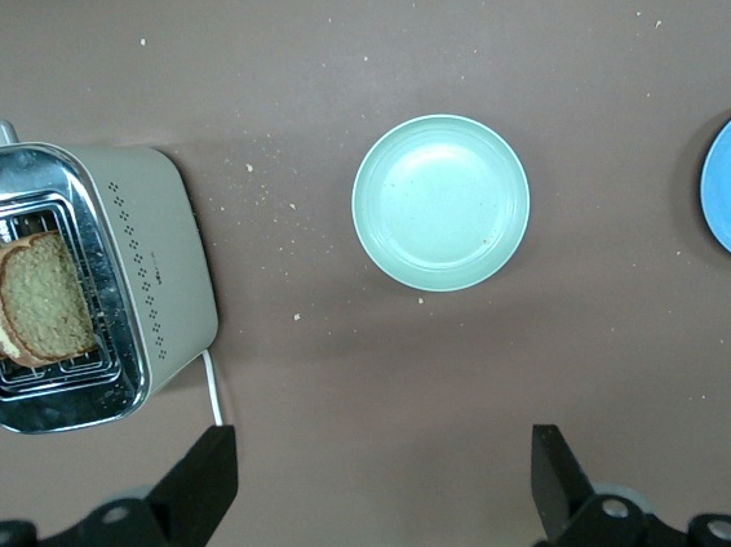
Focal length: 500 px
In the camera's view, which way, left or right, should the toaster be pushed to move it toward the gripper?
right

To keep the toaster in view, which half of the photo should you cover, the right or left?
right

